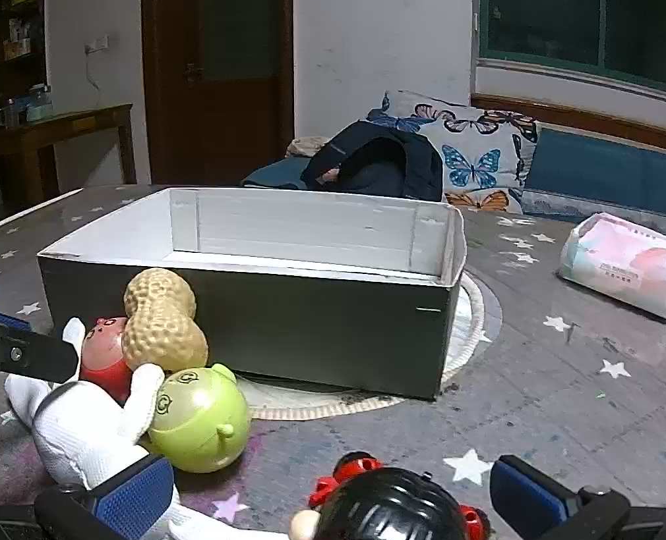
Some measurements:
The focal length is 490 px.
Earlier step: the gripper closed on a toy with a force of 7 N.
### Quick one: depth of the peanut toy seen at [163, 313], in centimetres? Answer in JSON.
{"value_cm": 22.8}

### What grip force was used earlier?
7 N

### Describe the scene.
Several small toys lie in front of an open box, black outside and white inside, on a grey star-patterned surface. A pink and white soft package is on the right. Behind are a butterfly pillow, a dark bag, a door and a wooden table.

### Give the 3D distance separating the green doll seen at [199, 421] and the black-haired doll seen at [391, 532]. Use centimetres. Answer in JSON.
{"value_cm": 10.0}

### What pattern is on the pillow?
The white pillow has colourful butterflies on it.

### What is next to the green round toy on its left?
A white stuffed toy with long limbs is next to it on the left.

